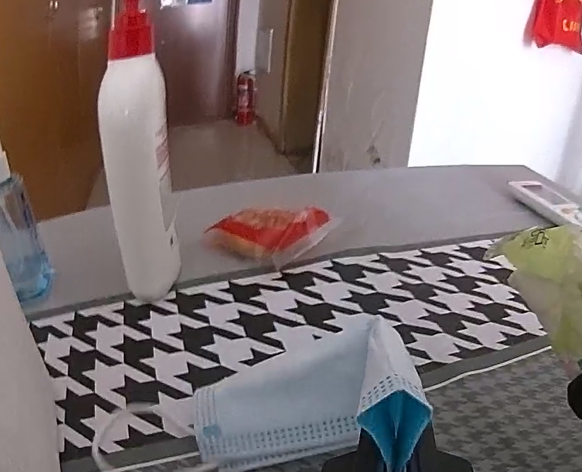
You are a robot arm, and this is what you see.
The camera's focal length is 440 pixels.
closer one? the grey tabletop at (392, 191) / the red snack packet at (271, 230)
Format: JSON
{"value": "red snack packet"}
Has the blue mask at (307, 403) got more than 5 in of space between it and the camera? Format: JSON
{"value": true}
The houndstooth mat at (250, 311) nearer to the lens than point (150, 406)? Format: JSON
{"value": false}
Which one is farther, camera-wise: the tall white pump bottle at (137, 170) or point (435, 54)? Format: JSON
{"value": "point (435, 54)"}
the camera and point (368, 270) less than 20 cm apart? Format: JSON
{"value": false}
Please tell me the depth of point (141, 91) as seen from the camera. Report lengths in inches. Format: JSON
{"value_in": 8.7}
